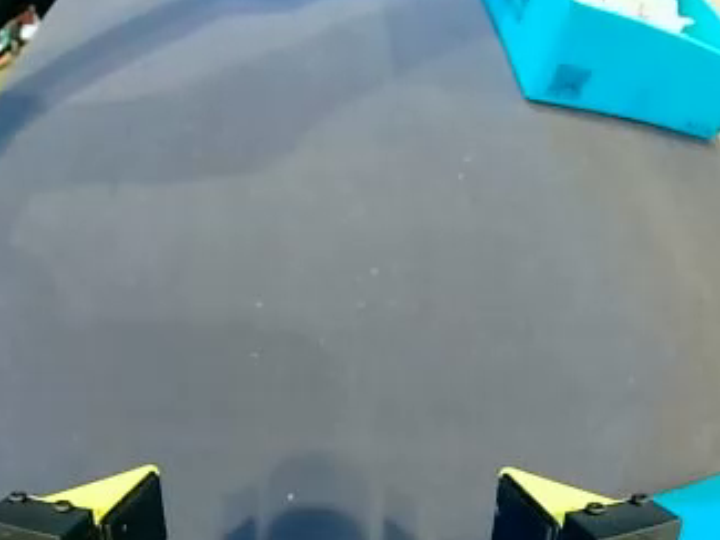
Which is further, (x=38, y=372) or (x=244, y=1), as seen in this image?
(x=244, y=1)

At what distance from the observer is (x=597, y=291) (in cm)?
37.2

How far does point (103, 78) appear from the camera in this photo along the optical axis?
0.448 m

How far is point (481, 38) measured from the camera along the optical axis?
515 millimetres

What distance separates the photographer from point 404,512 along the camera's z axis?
28.4cm

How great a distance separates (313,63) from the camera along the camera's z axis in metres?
0.467

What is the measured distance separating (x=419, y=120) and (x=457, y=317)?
0.203 meters

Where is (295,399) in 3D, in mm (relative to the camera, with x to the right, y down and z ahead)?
(-44, 90, 314)

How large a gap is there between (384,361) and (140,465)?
19.2 cm

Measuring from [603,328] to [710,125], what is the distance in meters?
0.368

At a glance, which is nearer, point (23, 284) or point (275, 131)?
point (23, 284)

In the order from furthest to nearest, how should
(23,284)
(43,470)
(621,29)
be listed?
(621,29) → (23,284) → (43,470)

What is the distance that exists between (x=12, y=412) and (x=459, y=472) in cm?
35.0

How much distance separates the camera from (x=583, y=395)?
330 millimetres

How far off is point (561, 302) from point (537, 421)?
0.339 feet

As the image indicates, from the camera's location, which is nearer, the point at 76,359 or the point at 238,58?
the point at 76,359

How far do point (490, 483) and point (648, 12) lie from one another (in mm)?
610

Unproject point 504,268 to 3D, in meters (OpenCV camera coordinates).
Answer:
(0.118, -0.002, 0.372)

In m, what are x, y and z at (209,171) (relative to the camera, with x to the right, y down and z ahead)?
(-0.132, -0.089, 0.394)

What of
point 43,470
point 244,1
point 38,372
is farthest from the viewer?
point 244,1

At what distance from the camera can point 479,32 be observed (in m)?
0.522

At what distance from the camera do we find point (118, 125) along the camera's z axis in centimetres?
41.5

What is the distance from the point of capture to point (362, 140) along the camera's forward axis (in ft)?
1.379
